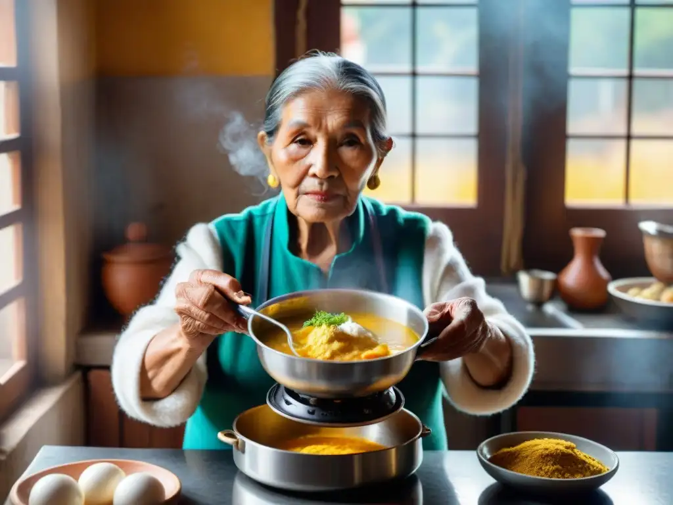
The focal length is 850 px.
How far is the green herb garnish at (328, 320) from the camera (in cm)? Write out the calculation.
Opposite edges: (305, 320), (348, 319)
True size: about 7.9 cm
Size in pixels = sqrt((348 - 305)^2 + (320 - 319)^2) = 43 px
Distance = focal length * true size / size in pixels = 850 * 7.9 / 43 = 156.2 cm
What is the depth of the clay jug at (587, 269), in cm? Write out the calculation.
Opposite edges: (584, 227), (584, 310)
True size: about 32.6 cm
Size in pixels = 310 - 227 = 83 px
Distance = focal length * true size / size in pixels = 850 * 32.6 / 83 = 333.9 cm
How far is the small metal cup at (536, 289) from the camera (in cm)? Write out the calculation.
Opposite edges: (516, 277), (557, 277)
True size: about 16.0 cm
Size in pixels = 557 - 516 = 41 px
Distance = focal length * true size / size in pixels = 850 * 16.0 / 41 = 331.7 cm
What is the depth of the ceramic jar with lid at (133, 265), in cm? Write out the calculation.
Opposite edges: (111, 304), (168, 248)
True size: about 30.4 cm
Size in pixels = sqrt((168 - 111)^2 + (304 - 248)^2) = 80 px
Distance = focal length * true size / size in pixels = 850 * 30.4 / 80 = 323.0 cm
